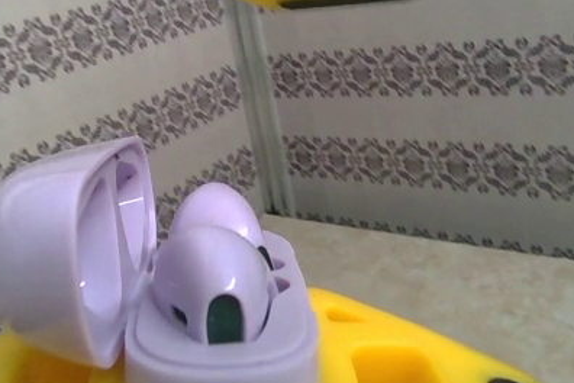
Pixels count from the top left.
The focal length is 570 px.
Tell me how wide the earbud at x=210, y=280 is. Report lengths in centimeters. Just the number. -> 1.3
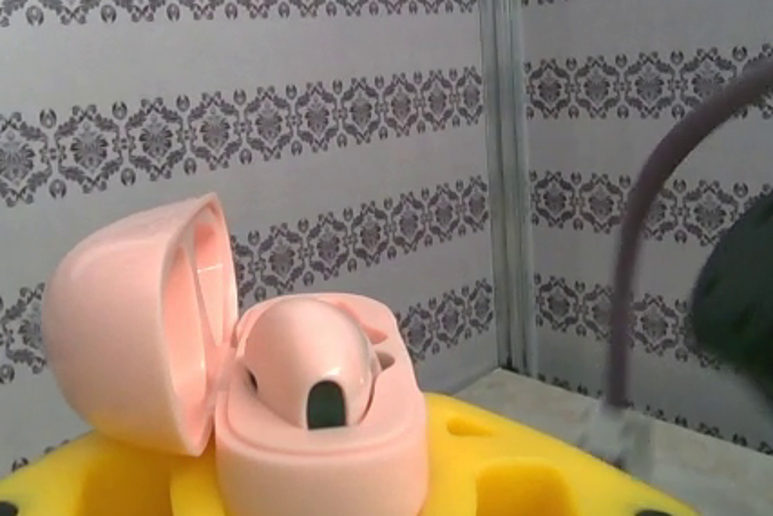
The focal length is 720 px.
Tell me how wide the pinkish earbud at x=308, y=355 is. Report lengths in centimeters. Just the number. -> 1.4
